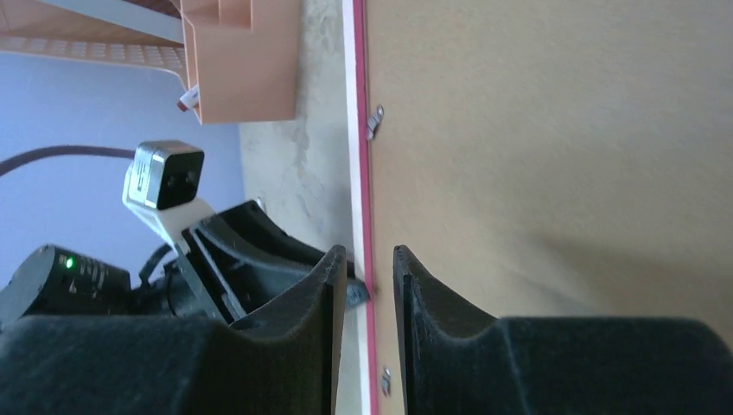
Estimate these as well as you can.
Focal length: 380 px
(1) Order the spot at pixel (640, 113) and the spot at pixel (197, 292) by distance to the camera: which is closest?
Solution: the spot at pixel (640, 113)
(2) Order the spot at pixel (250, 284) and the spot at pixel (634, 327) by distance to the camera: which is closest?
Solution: the spot at pixel (634, 327)
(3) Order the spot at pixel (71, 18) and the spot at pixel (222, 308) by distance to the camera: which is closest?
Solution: the spot at pixel (222, 308)
